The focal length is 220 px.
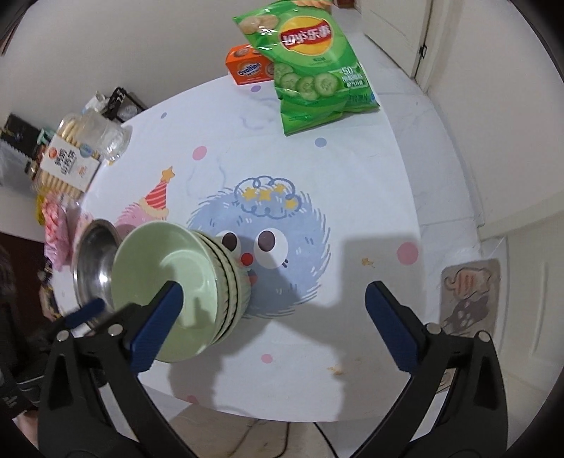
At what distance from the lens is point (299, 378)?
19.7cm

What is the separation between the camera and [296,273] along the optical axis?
225 mm

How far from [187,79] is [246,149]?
36.52 inches

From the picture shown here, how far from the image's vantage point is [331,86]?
0.201 meters

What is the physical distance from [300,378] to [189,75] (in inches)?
46.33

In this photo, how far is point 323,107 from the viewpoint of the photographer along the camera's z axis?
0.221 metres

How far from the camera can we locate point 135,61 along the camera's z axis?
63.3 cm

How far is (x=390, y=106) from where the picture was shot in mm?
958

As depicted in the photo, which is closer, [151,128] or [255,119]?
[255,119]

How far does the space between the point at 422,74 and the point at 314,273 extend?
4.673 ft

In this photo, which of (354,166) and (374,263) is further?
(354,166)

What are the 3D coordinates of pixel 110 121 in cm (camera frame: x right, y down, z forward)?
(-32.9, -20.3, 31.3)

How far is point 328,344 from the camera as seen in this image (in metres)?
0.199

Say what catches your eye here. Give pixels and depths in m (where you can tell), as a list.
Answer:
- biscuit pack [67, 166]
- pink packet [53, 226]
- orange Ovaltine box [248, 69]: 0.271 m

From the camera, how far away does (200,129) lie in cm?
30.6

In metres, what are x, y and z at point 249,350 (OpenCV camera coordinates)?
(-0.027, 0.149, 0.218)

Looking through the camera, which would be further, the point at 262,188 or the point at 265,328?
the point at 262,188

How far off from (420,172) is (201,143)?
99.9 centimetres
